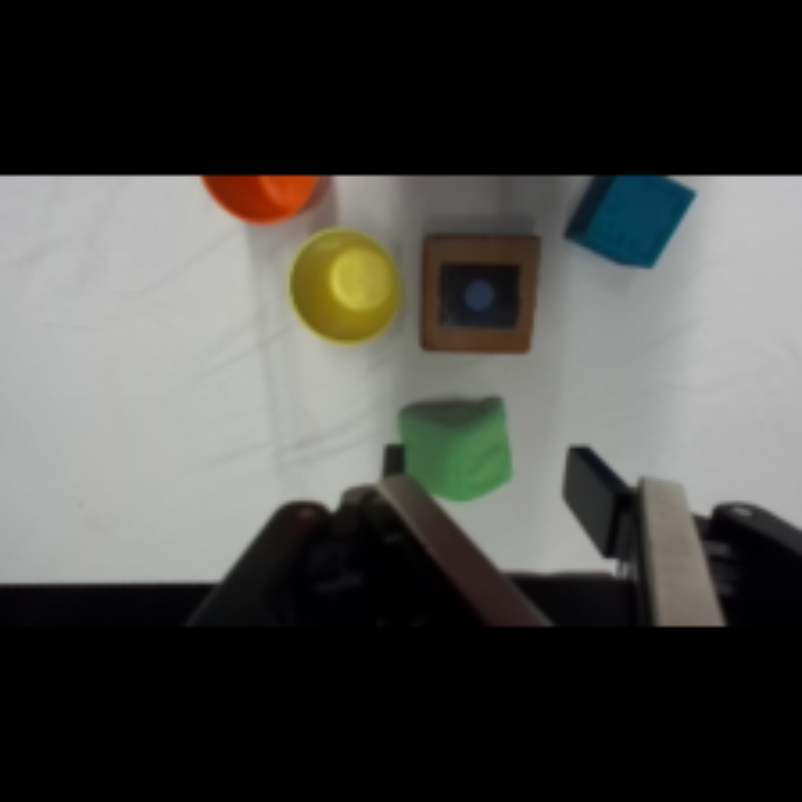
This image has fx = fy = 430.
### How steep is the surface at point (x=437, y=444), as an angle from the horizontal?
Roughly 32°

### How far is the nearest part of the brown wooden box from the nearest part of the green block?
Roughly 0.058 meters

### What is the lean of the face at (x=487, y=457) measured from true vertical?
Roughly 56°

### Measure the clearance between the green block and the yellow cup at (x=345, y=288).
Roughly 0.082 meters

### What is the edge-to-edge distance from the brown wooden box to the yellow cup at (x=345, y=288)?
Roughly 0.020 meters

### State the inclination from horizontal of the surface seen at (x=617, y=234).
Roughly 1°

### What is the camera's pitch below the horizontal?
Roughly 71°

